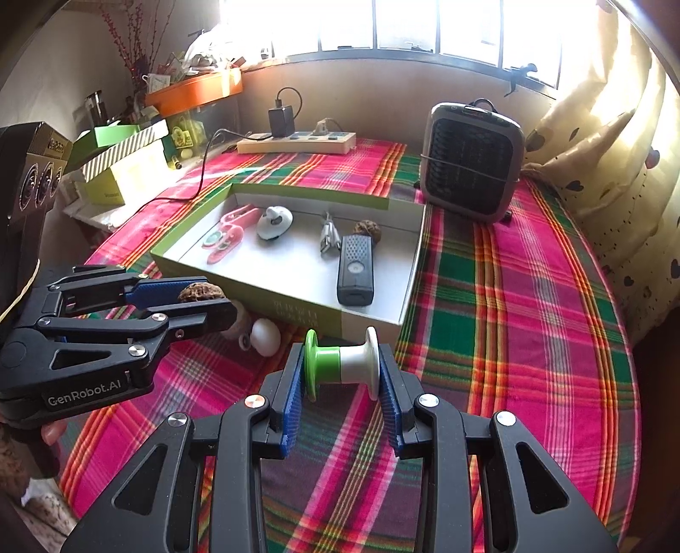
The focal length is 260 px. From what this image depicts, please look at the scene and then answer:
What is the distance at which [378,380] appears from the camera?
98mm

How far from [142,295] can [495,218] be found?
1.105 feet

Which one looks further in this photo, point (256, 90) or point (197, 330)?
point (256, 90)

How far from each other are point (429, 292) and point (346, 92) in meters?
0.538

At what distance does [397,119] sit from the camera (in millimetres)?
493

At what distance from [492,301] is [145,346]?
24.2cm

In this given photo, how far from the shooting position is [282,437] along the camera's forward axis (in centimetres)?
6.8

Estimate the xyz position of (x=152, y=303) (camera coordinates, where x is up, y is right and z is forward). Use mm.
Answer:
(-11, -114, 132)

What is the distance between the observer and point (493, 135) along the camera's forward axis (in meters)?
0.201

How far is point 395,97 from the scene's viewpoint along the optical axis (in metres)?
0.458

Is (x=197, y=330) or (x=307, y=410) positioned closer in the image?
(x=197, y=330)

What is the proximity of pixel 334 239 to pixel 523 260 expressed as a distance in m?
0.208

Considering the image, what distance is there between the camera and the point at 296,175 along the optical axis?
375mm

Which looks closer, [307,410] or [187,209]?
[307,410]

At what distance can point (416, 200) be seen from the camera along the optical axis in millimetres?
314

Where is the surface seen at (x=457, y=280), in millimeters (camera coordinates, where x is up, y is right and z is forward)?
(4, 107, 218)

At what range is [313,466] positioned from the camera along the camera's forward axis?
0.126 meters
